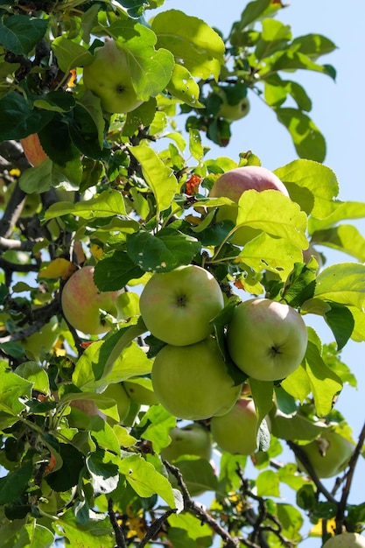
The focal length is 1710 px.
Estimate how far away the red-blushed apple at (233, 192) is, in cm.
146.7
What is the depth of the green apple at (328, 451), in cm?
202.2
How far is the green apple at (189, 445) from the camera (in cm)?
198.3
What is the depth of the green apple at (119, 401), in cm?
164.7
